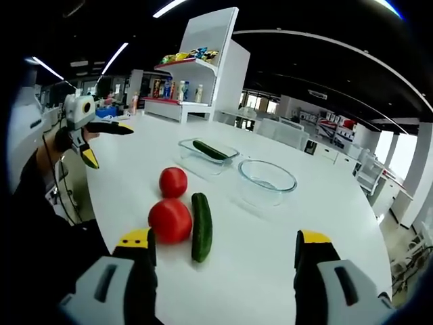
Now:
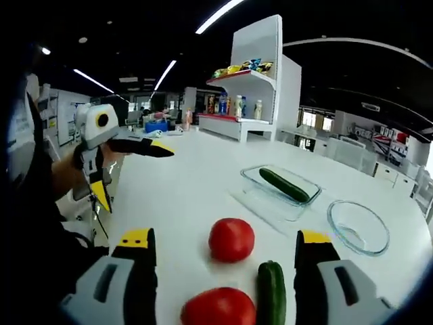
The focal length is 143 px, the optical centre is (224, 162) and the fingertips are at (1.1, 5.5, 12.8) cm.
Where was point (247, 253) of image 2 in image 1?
[183, 190]
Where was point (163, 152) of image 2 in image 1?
[127, 130]
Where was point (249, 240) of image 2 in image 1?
[184, 181]
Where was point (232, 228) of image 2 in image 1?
[172, 172]
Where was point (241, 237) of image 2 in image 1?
[179, 179]
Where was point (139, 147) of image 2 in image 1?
[109, 128]
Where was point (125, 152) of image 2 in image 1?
[98, 132]
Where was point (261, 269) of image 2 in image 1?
[193, 197]
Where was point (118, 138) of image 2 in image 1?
[93, 121]
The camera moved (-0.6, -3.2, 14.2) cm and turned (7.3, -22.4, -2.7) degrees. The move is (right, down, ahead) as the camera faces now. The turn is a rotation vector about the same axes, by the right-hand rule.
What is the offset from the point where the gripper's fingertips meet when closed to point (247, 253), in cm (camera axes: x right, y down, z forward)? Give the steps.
Same point in image 1: (183, 190)
Lens distortion: too large to triangulate
Estimated depth ≈ 16.8 cm
Right of the camera ≈ 3.1 cm
Down from the camera ≈ 12.6 cm
Offset = (right, down, depth) − fingertips = (3.1, 12.6, 16.8) − (1.1, 5.5, 12.8) = (2.0, 7.1, 4.0) cm
Between the fingers? no
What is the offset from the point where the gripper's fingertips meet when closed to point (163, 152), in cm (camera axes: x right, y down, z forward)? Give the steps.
Same point in image 1: (127, 130)
Lens distortion: too large to triangulate
Estimated depth ≈ 24.9 cm
Right of the camera ≈ -11.5 cm
Down from the camera ≈ -2.0 cm
Offset = (right, down, depth) − fingertips = (-11.5, -2.0, 24.9) − (1.1, 5.5, 12.8) = (-12.6, -7.5, 12.1) cm
Between the fingers? no
